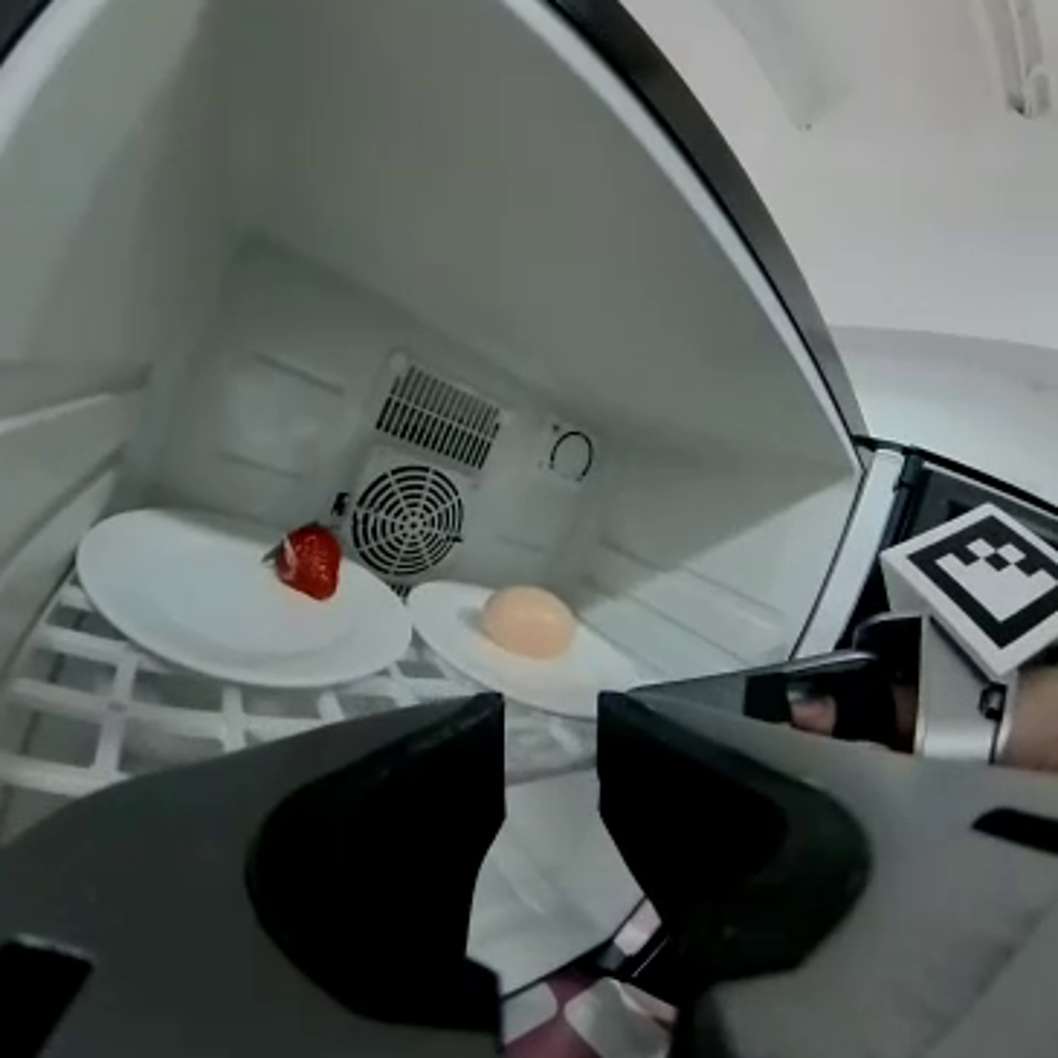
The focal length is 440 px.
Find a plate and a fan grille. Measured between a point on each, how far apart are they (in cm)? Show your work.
Plate: at (189, 586), depth ≈ 14.8 cm
Fan grille: at (410, 517), depth ≈ 28.2 cm
Offset across the image ≈ 5.9 cm
Depth offset = 28.2 - 14.8 = 13.4 cm
Straight-line distance = √(offset across the image² + depth offset²) = √(5.9² + 13.4²) = 14.6 cm
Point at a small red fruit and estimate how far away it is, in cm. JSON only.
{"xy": [311, 552], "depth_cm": 19.6}
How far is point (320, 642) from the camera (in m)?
0.161
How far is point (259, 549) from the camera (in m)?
0.212
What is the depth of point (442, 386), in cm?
28.4
